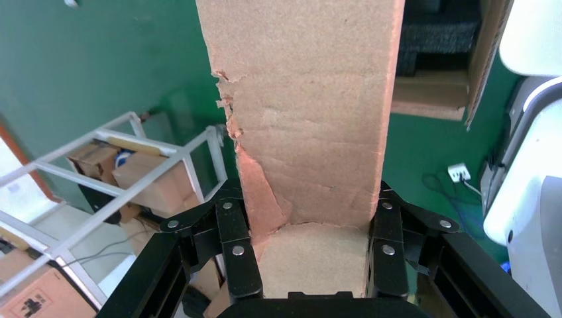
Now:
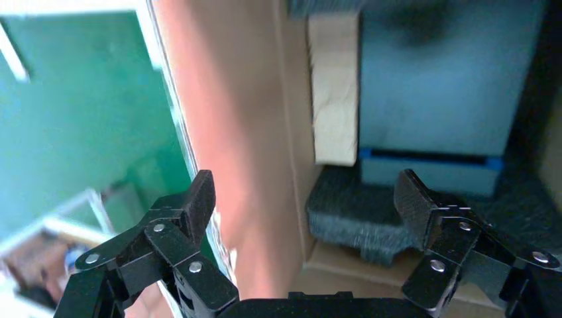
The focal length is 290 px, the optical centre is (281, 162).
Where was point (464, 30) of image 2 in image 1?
out of view
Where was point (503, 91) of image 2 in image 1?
out of view
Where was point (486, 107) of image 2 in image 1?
out of view
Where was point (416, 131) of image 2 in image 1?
out of view
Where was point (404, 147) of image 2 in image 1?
out of view
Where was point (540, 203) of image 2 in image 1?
[471, 12]
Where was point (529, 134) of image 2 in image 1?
out of view
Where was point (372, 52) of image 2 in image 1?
out of view
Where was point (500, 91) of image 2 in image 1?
out of view
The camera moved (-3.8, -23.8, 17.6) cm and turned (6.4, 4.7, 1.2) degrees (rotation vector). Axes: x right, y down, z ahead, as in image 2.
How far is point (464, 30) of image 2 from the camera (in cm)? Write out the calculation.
In image 1: out of view, so can't triangulate
Depth by eye ≈ 32.1 cm
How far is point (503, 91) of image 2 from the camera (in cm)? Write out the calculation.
In image 1: out of view, so can't triangulate
Depth by eye ≈ 32.9 cm
